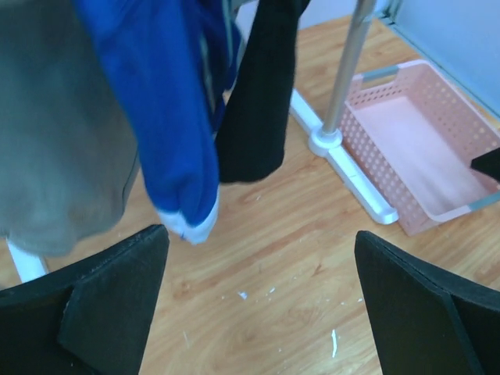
Would tapping the grey cloth near (30,167) from the left move it closer to the middle of the image?
yes
To slide the grey cloth near (30,167) away from the centre of the photo, which side of it should you push on, left or right?
right
